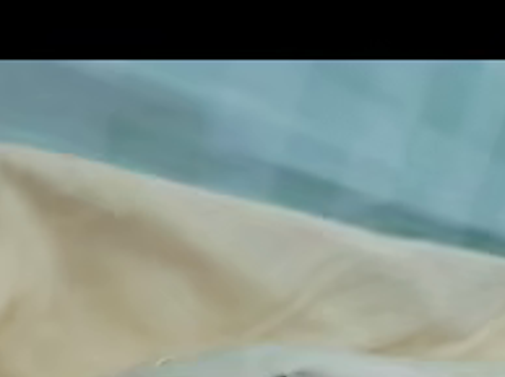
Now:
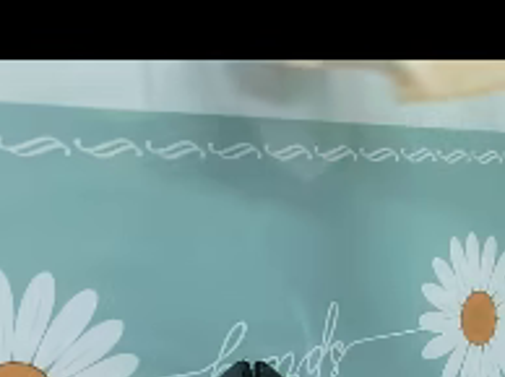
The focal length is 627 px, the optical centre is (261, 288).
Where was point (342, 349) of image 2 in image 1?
out of view
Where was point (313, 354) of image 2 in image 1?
out of view
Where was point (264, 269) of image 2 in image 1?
out of view
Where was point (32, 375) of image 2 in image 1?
out of view
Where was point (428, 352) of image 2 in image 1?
out of view
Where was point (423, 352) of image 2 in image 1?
out of view
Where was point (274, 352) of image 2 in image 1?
out of view
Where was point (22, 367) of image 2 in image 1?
out of view
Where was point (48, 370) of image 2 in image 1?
out of view
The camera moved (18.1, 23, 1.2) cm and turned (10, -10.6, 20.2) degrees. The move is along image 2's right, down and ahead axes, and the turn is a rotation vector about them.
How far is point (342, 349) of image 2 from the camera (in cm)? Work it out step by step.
Same point in image 1: out of view, so can't triangulate
Estimated depth: about 37.4 cm
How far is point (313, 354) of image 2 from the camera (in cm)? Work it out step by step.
Same point in image 1: out of view, so can't triangulate
Estimated depth: about 36.2 cm
